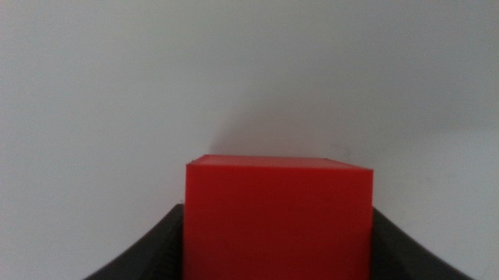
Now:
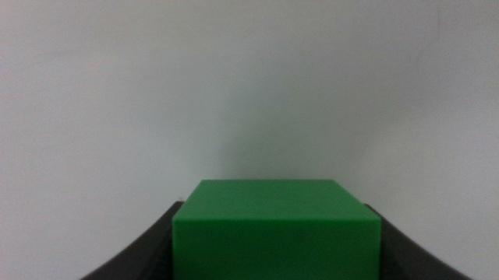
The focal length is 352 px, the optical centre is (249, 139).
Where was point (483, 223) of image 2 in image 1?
out of view
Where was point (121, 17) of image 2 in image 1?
out of view
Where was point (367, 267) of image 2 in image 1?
on the gripper
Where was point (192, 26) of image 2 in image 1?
out of view
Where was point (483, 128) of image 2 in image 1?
out of view
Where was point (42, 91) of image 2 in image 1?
out of view
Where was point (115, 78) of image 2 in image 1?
out of view
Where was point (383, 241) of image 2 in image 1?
on the gripper
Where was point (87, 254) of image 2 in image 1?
out of view
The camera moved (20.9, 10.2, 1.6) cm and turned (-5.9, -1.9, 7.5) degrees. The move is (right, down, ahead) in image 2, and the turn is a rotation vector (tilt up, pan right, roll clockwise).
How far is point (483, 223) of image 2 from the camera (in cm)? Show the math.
Same point in image 1: out of view, so can't triangulate
Depth: about 15.5 cm
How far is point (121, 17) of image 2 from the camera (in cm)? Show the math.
Same point in image 1: out of view, so can't triangulate
Depth: about 14.0 cm
